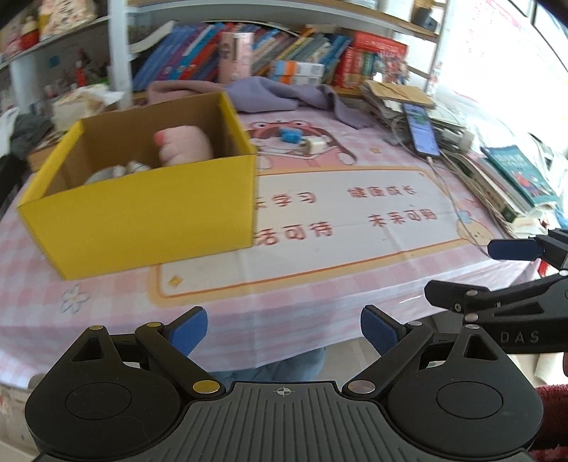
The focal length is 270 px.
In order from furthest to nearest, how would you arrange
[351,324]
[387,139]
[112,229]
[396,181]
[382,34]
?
[382,34] > [387,139] > [396,181] > [351,324] > [112,229]

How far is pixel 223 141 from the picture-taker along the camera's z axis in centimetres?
36.7

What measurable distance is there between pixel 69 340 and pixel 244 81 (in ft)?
2.019

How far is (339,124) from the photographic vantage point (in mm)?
601

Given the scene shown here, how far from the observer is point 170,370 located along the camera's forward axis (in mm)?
65

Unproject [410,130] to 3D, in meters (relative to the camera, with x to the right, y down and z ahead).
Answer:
(0.297, -0.274, 0.539)

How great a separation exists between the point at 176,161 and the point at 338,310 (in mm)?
278

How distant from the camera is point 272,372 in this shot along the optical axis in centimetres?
84.5

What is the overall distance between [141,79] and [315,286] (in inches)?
29.31

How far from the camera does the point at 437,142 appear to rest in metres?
0.555

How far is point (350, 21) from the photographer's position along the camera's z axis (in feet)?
2.309

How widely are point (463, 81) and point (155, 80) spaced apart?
1.431 metres

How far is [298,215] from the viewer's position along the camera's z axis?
351 millimetres

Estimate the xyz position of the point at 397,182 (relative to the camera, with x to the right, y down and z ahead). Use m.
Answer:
(0.205, -0.115, 0.446)

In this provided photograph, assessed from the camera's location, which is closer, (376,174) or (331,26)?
(376,174)

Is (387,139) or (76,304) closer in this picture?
(76,304)

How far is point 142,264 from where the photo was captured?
263 mm

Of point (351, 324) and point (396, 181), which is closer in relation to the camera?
point (351, 324)

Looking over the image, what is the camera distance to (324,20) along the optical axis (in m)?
0.675

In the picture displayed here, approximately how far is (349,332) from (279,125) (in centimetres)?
44.7

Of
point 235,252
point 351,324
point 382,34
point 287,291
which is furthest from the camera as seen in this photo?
point 382,34

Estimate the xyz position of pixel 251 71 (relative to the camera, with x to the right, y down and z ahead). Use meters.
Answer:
(-0.100, -0.509, 0.654)

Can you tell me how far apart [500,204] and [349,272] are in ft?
1.398
